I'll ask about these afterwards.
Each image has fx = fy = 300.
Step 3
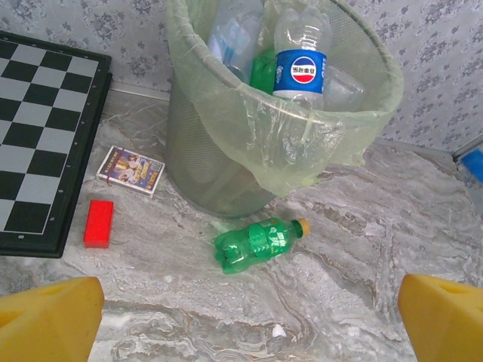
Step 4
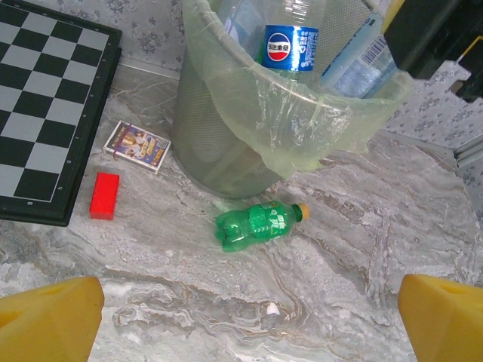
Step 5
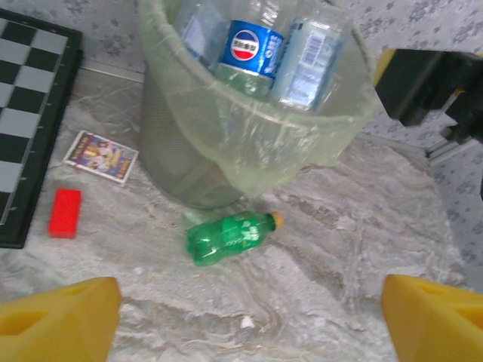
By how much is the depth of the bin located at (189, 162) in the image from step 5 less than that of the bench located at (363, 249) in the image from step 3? 0.203 m
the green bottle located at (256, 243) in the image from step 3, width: 0.057 m
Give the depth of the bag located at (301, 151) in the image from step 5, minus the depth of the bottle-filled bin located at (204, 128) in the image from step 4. -0.122 m
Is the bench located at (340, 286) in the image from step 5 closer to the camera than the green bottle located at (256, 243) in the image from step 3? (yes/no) No
